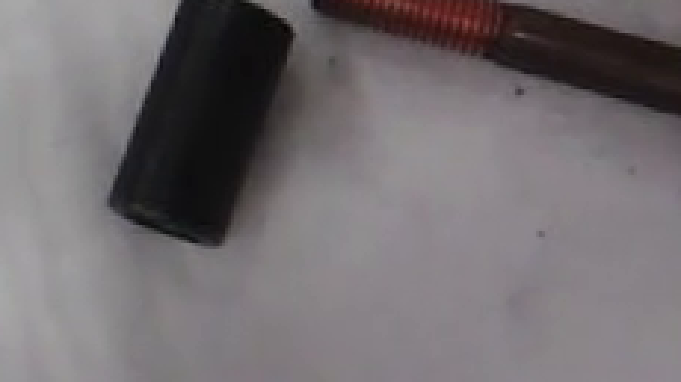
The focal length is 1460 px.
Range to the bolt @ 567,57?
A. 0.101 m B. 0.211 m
B
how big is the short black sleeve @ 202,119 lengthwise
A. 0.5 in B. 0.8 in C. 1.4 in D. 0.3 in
C
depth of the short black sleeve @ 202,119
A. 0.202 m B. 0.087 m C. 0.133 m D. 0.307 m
A
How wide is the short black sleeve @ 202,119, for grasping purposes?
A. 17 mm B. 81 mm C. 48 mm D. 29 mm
A
